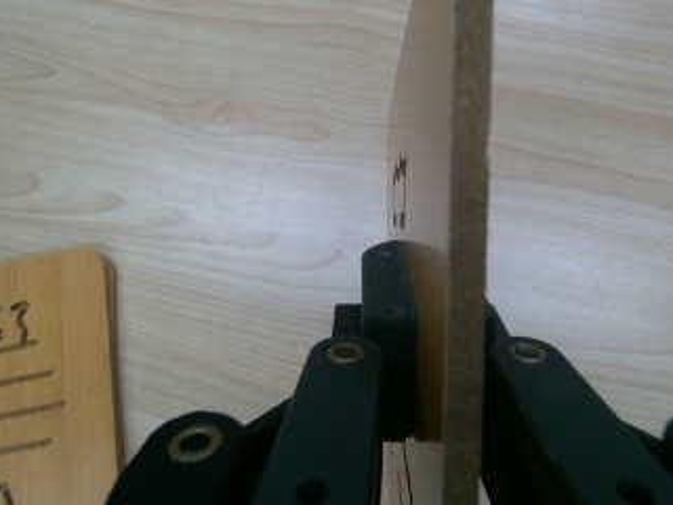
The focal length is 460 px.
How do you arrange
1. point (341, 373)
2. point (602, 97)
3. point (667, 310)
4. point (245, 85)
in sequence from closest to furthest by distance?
point (341, 373) → point (667, 310) → point (602, 97) → point (245, 85)

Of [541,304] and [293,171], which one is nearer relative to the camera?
[541,304]

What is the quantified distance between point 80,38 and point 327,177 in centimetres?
16.8

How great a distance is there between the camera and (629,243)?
198 mm

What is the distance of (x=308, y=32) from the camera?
9.74 inches

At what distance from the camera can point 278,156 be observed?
234 millimetres

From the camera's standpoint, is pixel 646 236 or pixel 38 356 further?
pixel 38 356

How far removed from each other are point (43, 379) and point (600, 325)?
0.836ft

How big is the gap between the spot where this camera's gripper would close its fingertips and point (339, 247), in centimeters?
11.0

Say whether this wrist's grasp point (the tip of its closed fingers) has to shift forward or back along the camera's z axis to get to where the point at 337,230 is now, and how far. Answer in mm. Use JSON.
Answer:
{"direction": "forward", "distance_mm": 110}

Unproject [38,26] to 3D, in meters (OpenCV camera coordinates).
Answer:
(-0.170, -0.130, 0.274)

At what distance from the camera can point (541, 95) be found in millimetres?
220

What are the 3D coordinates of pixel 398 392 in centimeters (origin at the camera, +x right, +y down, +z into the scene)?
(1.1, 2.6, 8.3)

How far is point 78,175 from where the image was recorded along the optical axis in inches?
9.81

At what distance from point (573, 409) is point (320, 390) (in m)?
0.035

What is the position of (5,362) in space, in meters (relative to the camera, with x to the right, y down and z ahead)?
(-0.154, 0.052, 0.224)

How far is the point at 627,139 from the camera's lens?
0.684 feet

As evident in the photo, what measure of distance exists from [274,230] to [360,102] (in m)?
0.079

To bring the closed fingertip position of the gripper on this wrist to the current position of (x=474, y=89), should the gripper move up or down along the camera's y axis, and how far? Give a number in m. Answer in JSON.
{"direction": "up", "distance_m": 0.028}

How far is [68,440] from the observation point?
0.695ft

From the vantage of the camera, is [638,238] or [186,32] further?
[186,32]

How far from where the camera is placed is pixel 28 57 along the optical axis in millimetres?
271

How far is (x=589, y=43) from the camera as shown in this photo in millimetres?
222

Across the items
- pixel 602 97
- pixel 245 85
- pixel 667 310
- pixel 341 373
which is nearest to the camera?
pixel 341 373

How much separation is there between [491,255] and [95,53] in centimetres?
24.2

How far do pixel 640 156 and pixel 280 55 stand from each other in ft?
0.618

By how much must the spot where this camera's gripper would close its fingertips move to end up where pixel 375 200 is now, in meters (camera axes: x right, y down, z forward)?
(0.002, -0.034, 0.110)
